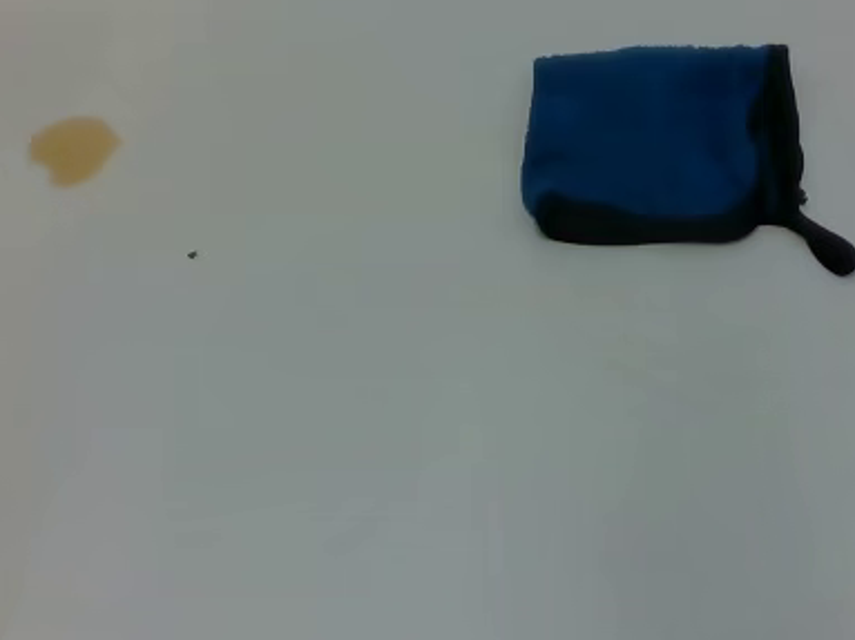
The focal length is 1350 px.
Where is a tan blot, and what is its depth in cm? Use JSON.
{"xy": [74, 150], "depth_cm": 63.7}
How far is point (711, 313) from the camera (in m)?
0.580
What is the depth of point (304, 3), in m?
0.689
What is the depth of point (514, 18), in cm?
68.1
